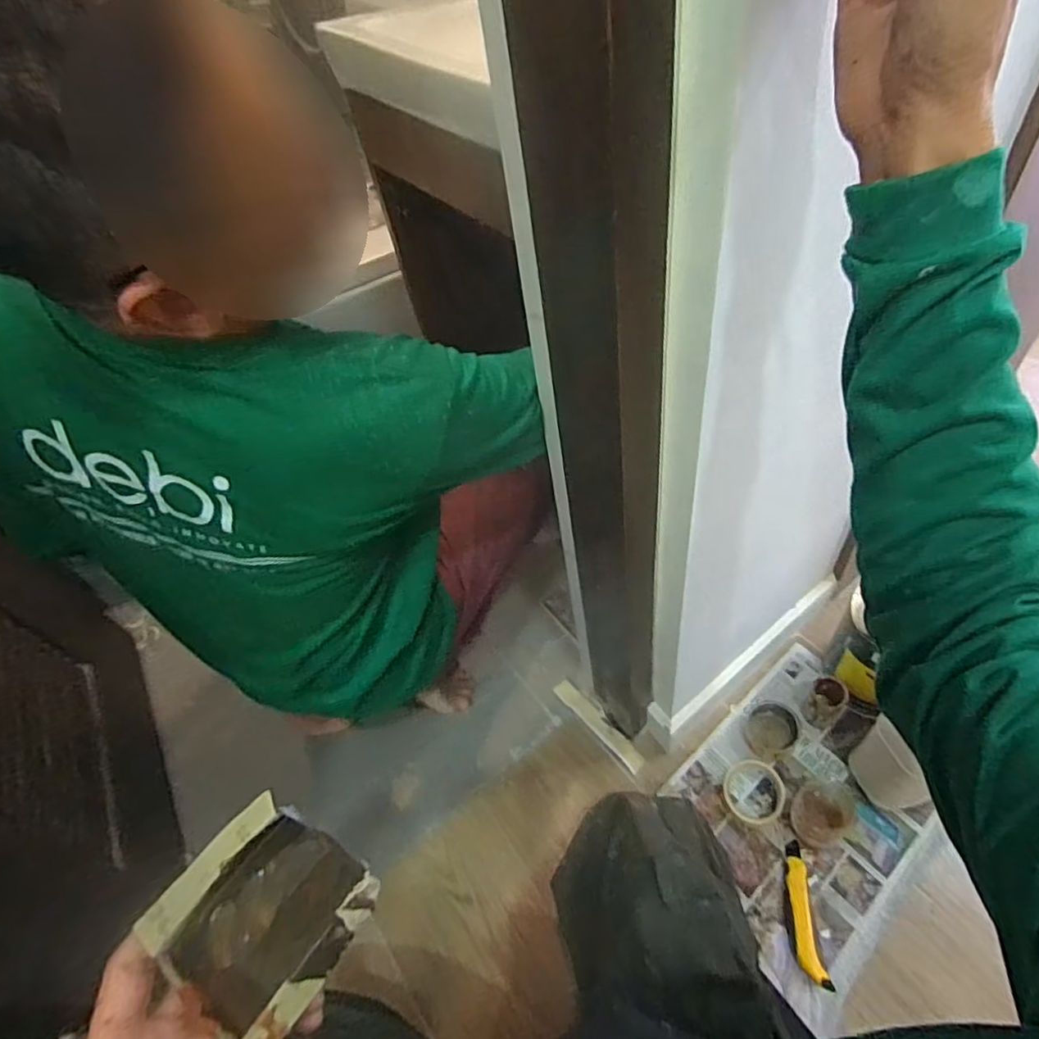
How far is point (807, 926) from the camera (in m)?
0.806
